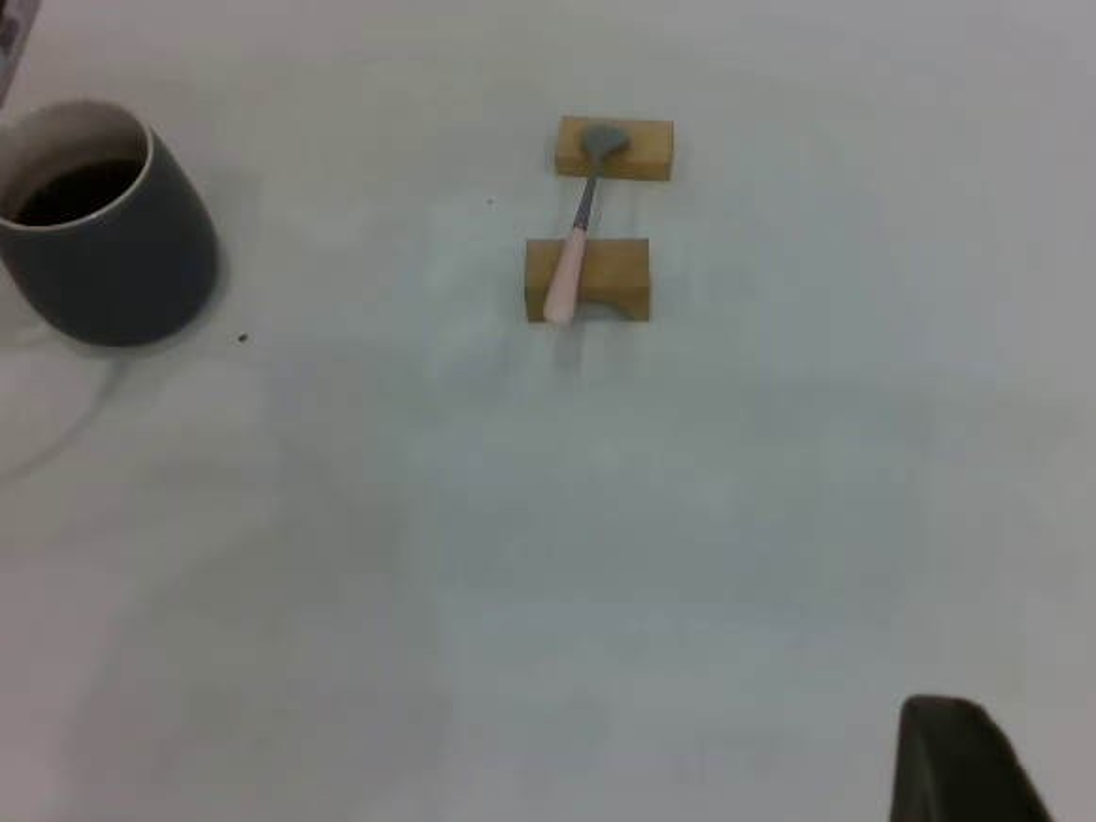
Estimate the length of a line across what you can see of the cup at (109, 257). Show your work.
Physical size ~ 11.2 cm
Endpoints: (109, 104), (109, 345)
Size in the image = 345 - 104 = 241 px
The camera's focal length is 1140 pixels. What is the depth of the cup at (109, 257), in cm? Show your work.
Distance = focal length * physical size / size in the image = 1140 * 11.2 / 241 = 53.0 cm
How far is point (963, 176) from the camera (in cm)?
61.7
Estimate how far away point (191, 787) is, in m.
0.464
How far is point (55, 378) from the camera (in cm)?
55.6
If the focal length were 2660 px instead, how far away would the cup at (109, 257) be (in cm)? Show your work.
Distance = focal length * physical size / size in the image = 2660 * 11.2 / 241 = 123.6 cm
